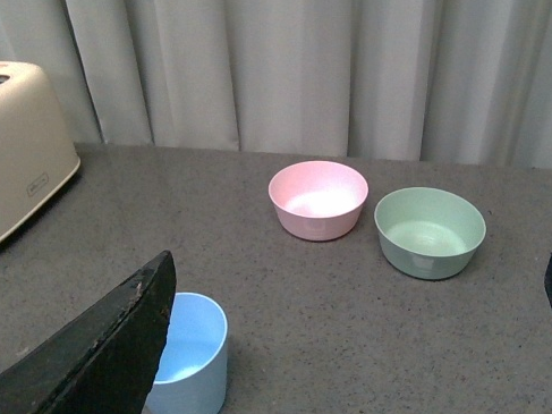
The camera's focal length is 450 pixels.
[request] Tell me how wide the pink bowl is.
[reply] Around 112 millimeters.
